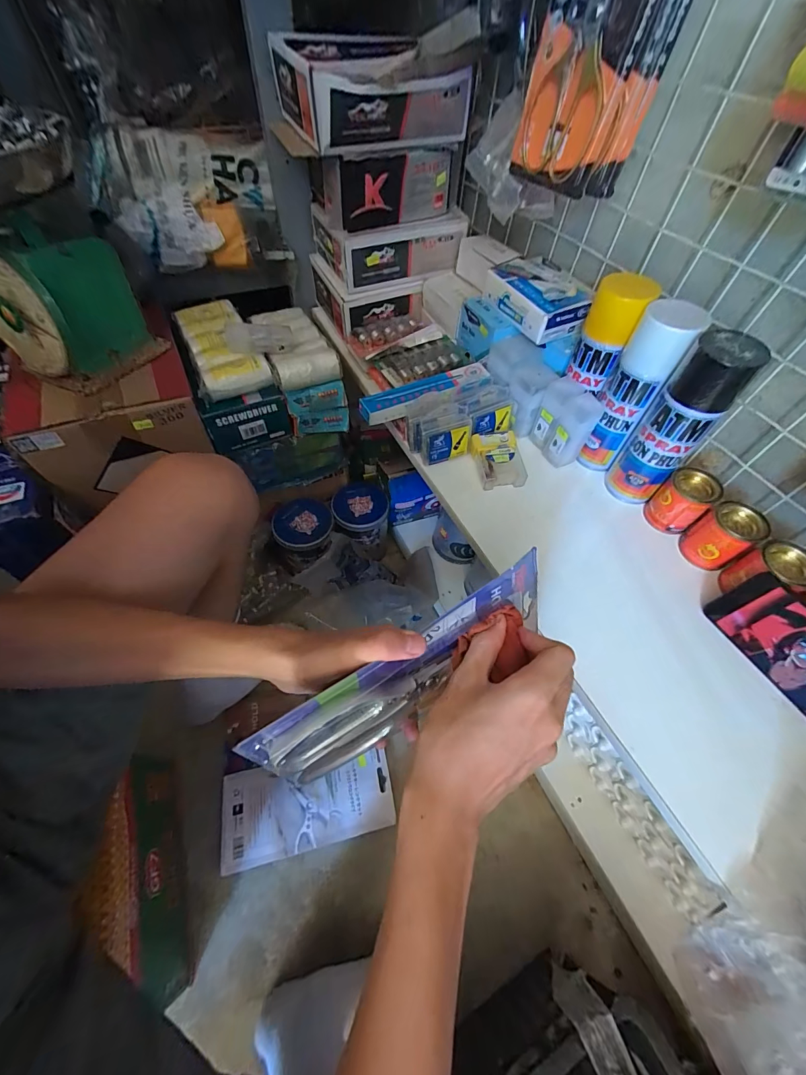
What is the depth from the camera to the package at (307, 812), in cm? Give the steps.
Edges: (221, 827), (393, 794)
Physical size parallel to the image plane ≈ 27.8 cm
Size in the image = sqrt((393 - 221)^2 + (827 - 794)^2) = 175 px
Focal length ≈ 380 px
Distance = focal length * physical size / size in the image = 380 * 27.8 / 175 = 60.4 cm
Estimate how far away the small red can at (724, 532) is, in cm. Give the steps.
Edges: (684, 559), (758, 511)
Physical size parallel to the image plane ≈ 10.3 cm
Size in the image = sqrt((758 - 684)^2 + (559 - 511)^2) = 88 px
Distance = focal length * physical size / size in the image = 380 * 10.3 / 88 = 44.5 cm
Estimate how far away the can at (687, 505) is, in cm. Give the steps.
Edges: (651, 527), (709, 473)
Physical size parallel to the image plane ≈ 9.9 cm
Size in the image = sqrt((709 - 651)^2 + (527 - 473)^2) = 79 px
Distance = focal length * physical size / size in the image = 380 * 9.9 / 79 = 47.6 cm
